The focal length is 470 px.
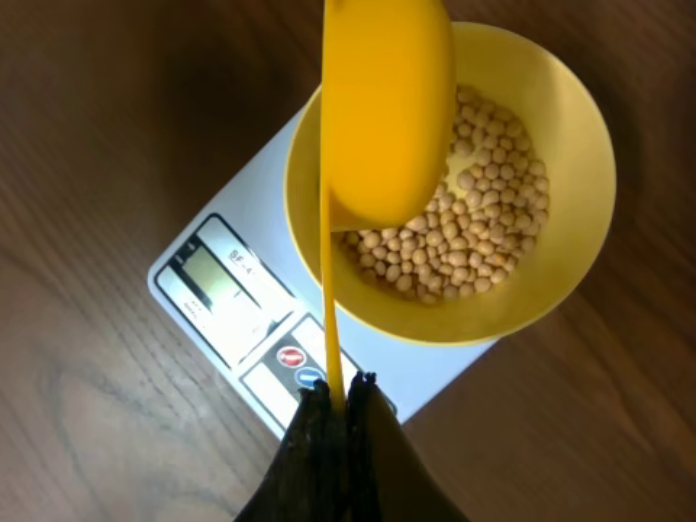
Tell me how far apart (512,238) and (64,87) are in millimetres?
271

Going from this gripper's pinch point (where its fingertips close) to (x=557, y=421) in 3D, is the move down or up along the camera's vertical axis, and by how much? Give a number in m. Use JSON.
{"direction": "down", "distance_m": 0.050}

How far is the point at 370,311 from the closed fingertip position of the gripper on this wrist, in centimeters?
9.3

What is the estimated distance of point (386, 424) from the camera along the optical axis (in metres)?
0.07

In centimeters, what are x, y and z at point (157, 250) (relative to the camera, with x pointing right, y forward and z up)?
(-11.2, 27.2, 0.6)

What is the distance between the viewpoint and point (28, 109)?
279mm

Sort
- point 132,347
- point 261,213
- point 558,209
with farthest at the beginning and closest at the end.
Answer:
point 132,347, point 261,213, point 558,209

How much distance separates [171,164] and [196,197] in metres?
0.03

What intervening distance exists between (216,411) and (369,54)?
0.745 ft

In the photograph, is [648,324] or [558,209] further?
[648,324]

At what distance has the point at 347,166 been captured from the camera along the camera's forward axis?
0.11m

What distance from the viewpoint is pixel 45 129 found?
278mm

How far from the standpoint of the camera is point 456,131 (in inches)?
8.18

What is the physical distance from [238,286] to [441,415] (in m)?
0.13

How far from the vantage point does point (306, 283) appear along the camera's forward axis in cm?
24.0

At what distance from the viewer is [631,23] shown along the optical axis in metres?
0.24

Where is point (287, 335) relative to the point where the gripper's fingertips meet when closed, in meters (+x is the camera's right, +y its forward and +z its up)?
(-0.027, 0.150, -0.005)

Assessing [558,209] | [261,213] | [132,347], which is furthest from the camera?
[132,347]

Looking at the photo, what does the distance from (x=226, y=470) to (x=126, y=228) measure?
0.504 ft

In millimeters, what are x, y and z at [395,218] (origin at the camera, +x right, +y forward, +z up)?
(12, 119, 11)

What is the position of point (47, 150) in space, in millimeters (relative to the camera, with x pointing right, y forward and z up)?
(-184, 278, 68)

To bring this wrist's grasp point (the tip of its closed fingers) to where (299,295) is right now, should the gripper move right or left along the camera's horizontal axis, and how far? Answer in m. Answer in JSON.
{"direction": "left", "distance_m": 0.021}

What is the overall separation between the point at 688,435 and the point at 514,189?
162 millimetres

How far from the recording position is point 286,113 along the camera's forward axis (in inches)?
10.38

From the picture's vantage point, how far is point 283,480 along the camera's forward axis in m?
0.07

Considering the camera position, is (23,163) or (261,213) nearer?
(261,213)
